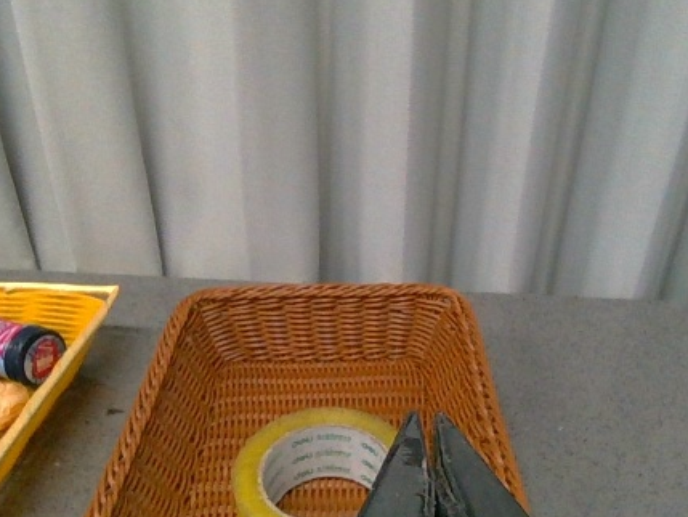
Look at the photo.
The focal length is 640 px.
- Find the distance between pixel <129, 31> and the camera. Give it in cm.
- Approximately 59.1 cm.
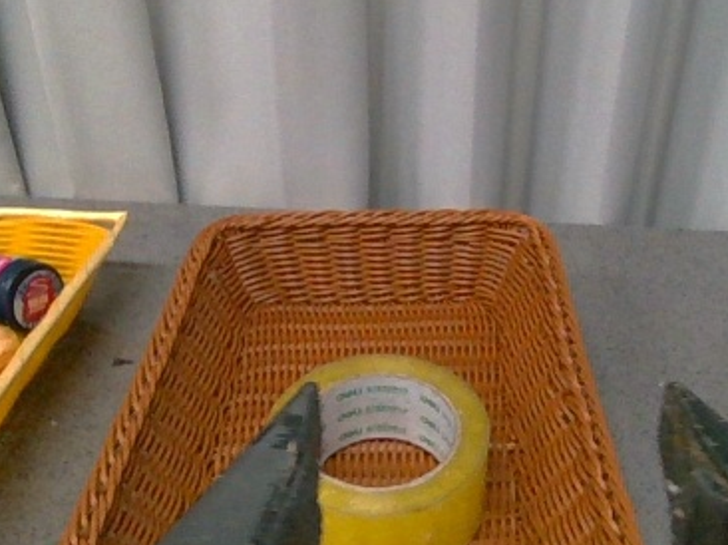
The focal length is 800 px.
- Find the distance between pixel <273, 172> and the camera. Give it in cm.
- Approximately 68.4 cm.
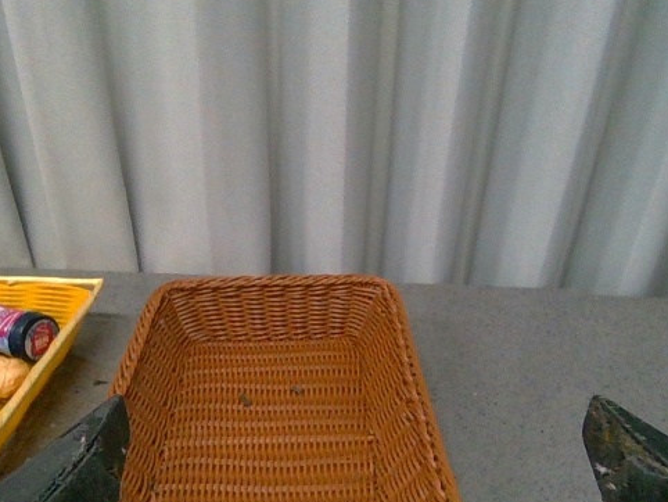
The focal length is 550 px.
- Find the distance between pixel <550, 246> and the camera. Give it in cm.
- Approximately 68.0 cm.
